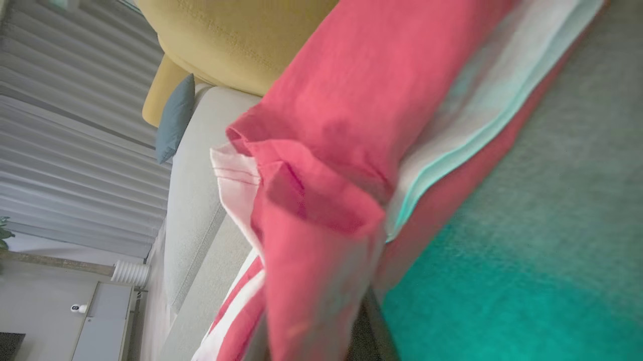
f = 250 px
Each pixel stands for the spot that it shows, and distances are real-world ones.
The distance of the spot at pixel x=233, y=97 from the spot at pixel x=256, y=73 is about 1.1 ft.
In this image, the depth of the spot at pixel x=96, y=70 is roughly 8.5 ft.
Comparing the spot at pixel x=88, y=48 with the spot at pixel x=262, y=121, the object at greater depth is the spot at pixel x=88, y=48.
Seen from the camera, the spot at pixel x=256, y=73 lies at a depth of 1.5 ft.
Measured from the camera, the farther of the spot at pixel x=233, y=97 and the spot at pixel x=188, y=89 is the spot at pixel x=188, y=89.
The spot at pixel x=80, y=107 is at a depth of 8.7 ft.
